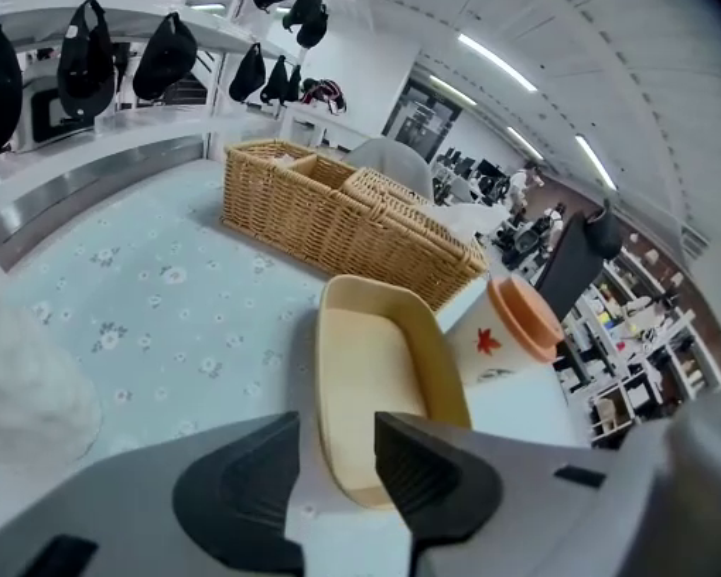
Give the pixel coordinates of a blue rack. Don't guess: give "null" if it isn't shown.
null
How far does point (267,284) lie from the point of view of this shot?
Approximately 0.200 meters.
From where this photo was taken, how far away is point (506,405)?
About 0.227 meters.
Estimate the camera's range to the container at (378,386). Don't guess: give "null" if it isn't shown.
0.175 meters.
